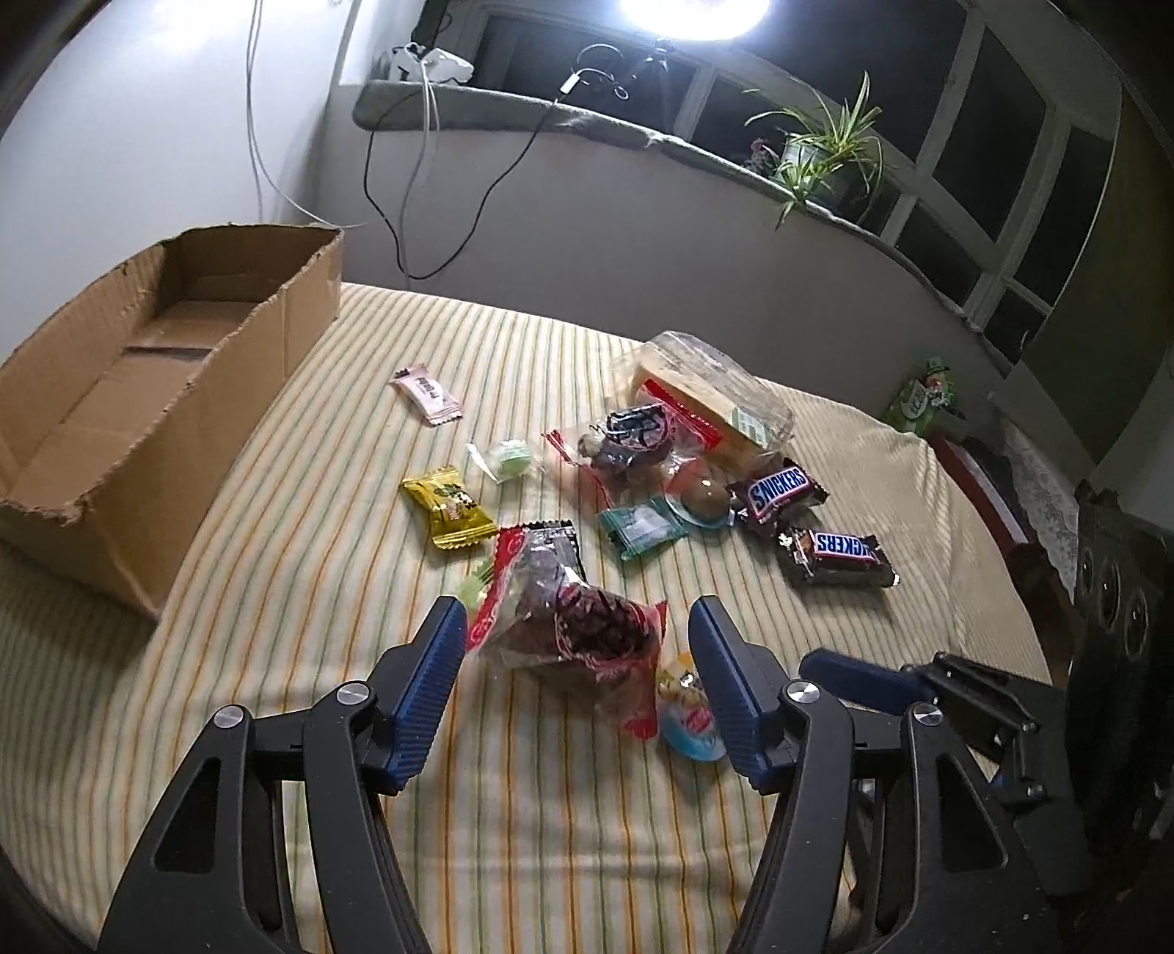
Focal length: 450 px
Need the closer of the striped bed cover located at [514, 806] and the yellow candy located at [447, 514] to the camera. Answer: It's the striped bed cover.
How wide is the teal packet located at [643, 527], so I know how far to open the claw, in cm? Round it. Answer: My estimate is 2 centimeters.
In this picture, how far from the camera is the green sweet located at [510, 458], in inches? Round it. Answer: It's roughly 8 inches from the lens.
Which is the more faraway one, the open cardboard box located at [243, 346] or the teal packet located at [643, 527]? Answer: The teal packet is more distant.
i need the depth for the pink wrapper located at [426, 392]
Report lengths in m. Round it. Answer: That's 0.23 meters.
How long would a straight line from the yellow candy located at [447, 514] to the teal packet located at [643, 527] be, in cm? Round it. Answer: It's about 9 centimeters.
